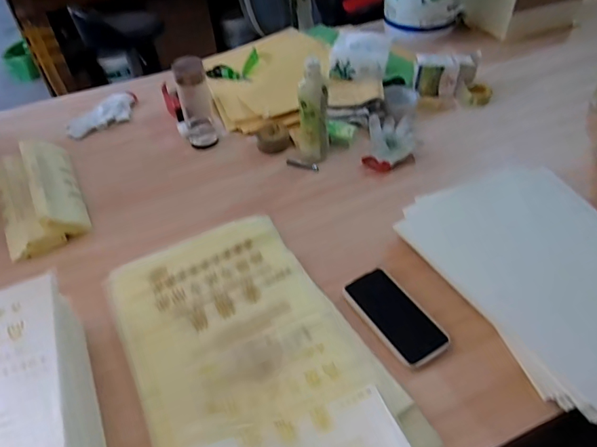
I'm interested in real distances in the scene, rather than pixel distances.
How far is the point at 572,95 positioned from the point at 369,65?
0.479 m

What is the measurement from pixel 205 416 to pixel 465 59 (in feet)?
3.219

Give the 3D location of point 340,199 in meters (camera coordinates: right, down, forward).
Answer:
(0.082, -0.047, 0.876)

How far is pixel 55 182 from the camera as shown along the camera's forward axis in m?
0.869

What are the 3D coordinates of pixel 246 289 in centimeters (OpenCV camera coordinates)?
(-8.4, 10.6, 71.5)

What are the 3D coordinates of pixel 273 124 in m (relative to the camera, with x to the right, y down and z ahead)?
(-0.058, -0.222, 1.001)

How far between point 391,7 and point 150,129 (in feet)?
2.470

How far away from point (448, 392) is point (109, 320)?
0.521 m

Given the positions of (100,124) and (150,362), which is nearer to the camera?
(150,362)

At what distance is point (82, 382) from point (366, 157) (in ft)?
2.148

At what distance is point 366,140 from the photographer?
983 millimetres

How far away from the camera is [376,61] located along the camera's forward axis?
1.092 metres

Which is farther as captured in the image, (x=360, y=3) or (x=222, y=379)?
(x=360, y=3)

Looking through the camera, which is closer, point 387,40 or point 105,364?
point 105,364

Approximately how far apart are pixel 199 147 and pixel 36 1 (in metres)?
1.720

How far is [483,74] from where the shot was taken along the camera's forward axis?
1.282 metres

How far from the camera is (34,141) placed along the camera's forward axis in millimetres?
951

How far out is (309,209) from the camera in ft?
2.893

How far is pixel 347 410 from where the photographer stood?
571mm

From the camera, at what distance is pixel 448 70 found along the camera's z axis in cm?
105.5

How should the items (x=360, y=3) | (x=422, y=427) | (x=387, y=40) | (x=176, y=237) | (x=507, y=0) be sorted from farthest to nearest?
(x=360, y=3), (x=507, y=0), (x=387, y=40), (x=176, y=237), (x=422, y=427)

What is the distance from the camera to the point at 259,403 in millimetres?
581

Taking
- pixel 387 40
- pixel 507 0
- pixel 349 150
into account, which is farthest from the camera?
pixel 507 0
